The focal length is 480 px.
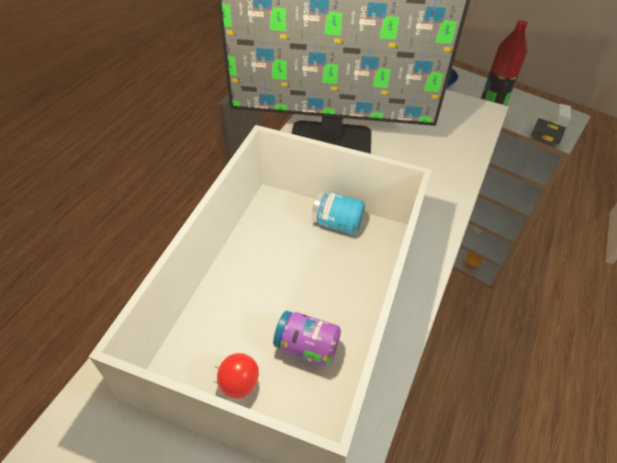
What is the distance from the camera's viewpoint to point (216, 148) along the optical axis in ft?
8.73

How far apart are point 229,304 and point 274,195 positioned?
321 millimetres

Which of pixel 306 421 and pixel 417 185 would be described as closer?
pixel 306 421

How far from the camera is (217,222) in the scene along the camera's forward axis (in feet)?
3.29

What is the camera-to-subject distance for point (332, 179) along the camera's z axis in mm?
1108

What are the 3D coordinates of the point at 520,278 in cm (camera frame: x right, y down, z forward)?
(93.6, 20.9, 213.4)

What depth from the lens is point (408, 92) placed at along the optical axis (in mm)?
1165

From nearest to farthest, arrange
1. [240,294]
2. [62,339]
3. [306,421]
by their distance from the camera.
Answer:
[306,421] → [240,294] → [62,339]

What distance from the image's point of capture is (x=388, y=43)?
1.08 m

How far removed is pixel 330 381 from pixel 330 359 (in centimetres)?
5.2

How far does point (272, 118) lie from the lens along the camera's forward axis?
284.4cm

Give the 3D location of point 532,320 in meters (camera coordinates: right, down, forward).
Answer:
(0.930, 0.367, 1.999)

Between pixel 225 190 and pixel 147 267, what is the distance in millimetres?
1275

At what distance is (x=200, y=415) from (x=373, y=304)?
0.41 metres

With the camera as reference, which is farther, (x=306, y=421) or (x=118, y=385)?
(x=306, y=421)

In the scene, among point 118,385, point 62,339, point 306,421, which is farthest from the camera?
point 62,339

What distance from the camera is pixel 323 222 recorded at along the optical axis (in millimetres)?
1077

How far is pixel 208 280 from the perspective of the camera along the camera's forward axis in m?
1.01

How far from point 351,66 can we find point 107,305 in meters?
1.45

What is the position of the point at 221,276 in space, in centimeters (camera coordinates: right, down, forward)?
(-18.3, 9.6, 101.9)

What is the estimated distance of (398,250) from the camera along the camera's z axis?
1077 millimetres

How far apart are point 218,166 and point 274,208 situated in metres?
1.50

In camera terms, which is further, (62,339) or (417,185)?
(62,339)
